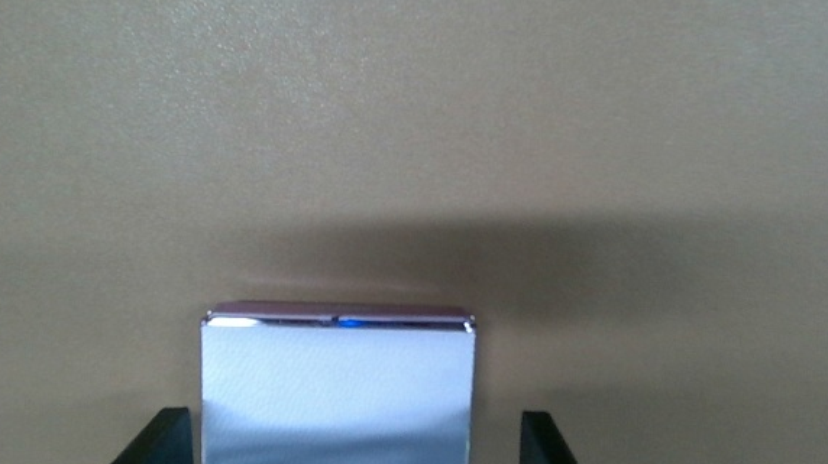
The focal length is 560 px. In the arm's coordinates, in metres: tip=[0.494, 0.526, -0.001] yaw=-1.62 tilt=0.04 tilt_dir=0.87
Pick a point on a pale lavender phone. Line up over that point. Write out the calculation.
Pale lavender phone: pixel (338, 438)
Spot straight below the gripper: (361, 425)
Offset right in the picture: about -0.006 m
Offset up in the picture: about 0.002 m
Picture right, in the arm's axes = (cos(yaw), sin(yaw)) = (cos(-1.62), sin(-1.62)) = (-0.049, -0.999)
Picture up, in the arm's axes = (-sin(yaw), cos(yaw)) = (0.999, -0.049)
Move = offset right * picture right + offset up * picture up = -0.006 * (-0.049, -0.999) + 0.002 * (0.999, -0.049) = (0.002, 0.006) m
Target = tip + move = (0.494, 0.526) + (0.002, 0.006) = (0.496, 0.532) m
Length of the move = sqrt(0.002^2 + 0.006^2) = 0.006 m
Already lined up (within 0.02 m)? 0.006 < 0.02, so yes
